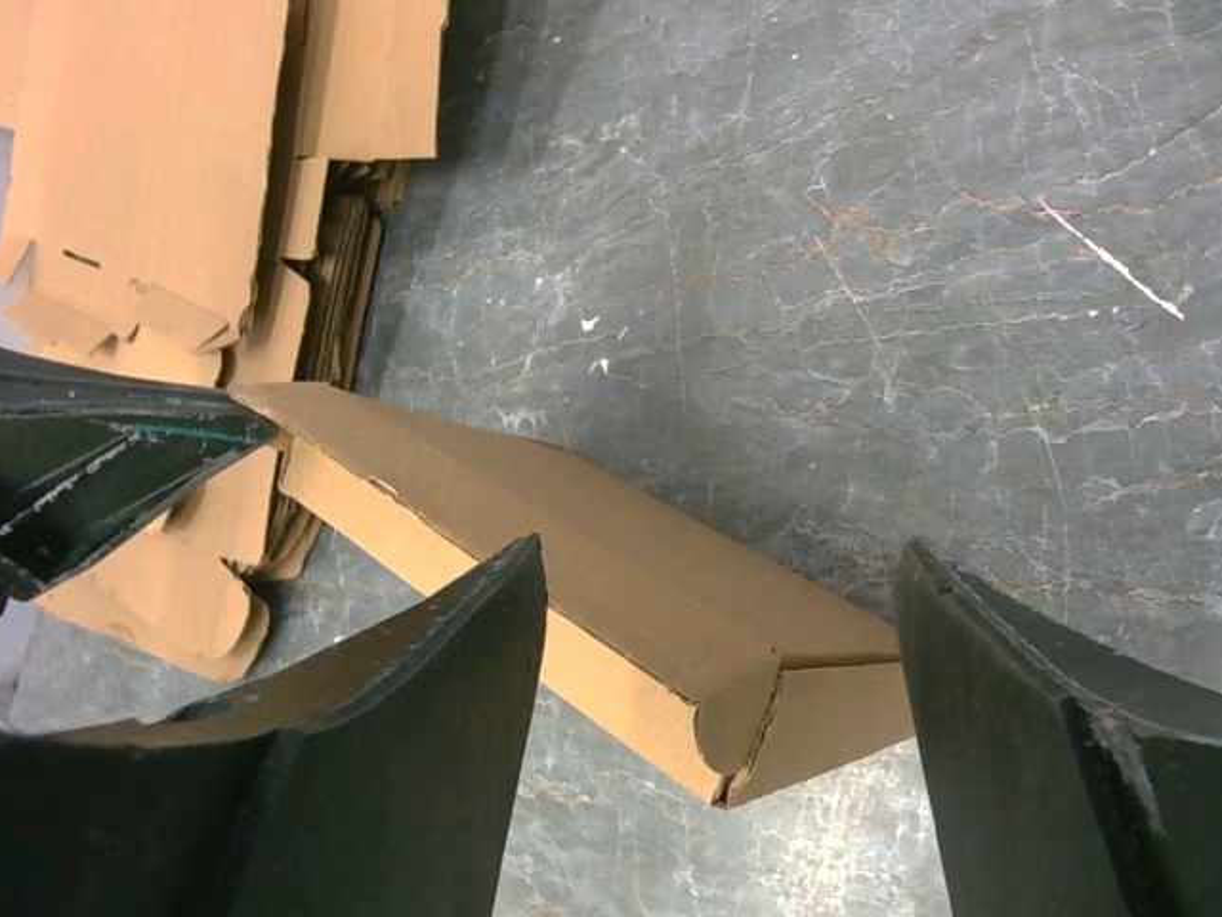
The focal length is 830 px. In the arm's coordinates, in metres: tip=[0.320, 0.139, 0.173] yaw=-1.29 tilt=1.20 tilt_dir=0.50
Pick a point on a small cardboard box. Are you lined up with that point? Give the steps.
Small cardboard box: pixel (716, 660)
Spot straight below the gripper: (958, 612)
Error right in the picture ~ -0.020 m
Error up in the picture ~ -0.018 m
Picture right, in the arm's axes = (cos(yaw), sin(yaw)) = (cos(-1.29), sin(-1.29)) = (0.277, -0.961)
Picture up, in the arm's axes = (-sin(yaw), cos(yaw)) = (0.961, 0.277)
Move = error right * picture right + error up * picture up = -0.020 * (0.277, -0.961) + (-0.018) * (0.961, 0.277) = (-0.023, 0.014) m
Goal = tip + move = (0.320, 0.139) + (-0.023, 0.014) = (0.297, 0.153) m
Distance to move = sqrt((-0.023)**2 + 0.014**2) = 0.027 m
Lined up (within 0.02 m)? 0.027 >= 0.02, so no
